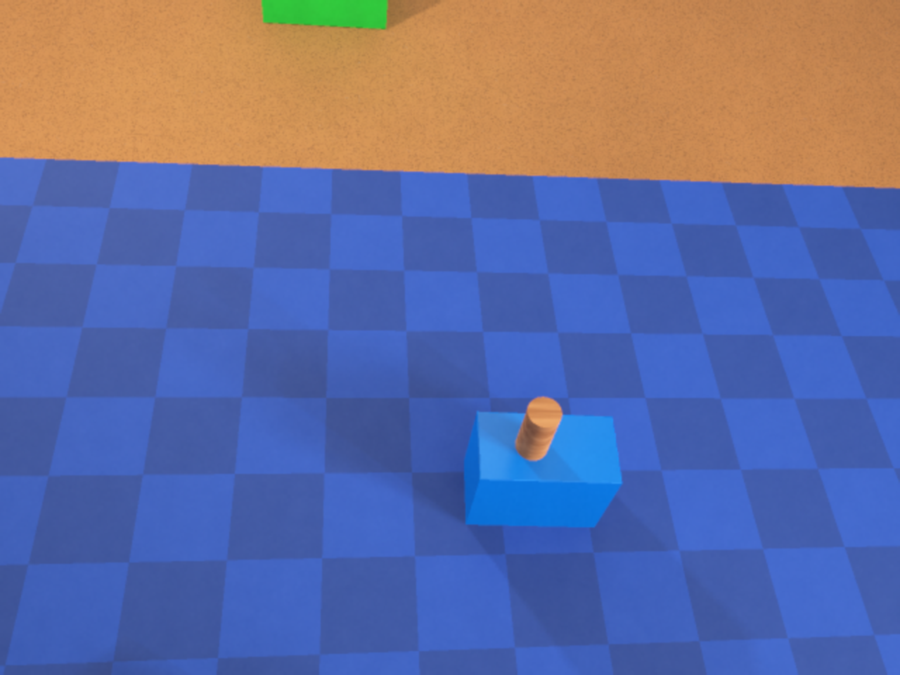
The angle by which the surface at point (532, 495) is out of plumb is 0°.
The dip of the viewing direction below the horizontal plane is 55°.
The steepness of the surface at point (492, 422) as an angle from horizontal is 0°.
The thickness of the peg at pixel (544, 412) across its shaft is 17 mm.
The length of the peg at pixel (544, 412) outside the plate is 36 mm.
